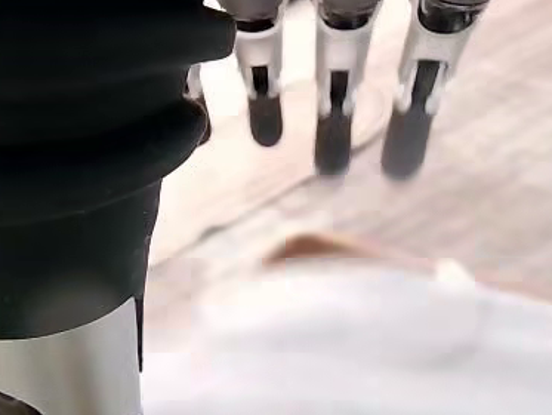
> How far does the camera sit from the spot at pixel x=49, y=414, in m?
0.076 m
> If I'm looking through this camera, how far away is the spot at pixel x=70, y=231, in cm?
6.1 cm
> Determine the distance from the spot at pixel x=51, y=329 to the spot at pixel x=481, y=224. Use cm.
70.1 cm
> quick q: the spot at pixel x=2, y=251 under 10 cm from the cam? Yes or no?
Yes
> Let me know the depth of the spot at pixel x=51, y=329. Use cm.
6.9 cm
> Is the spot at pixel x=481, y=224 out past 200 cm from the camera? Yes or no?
No
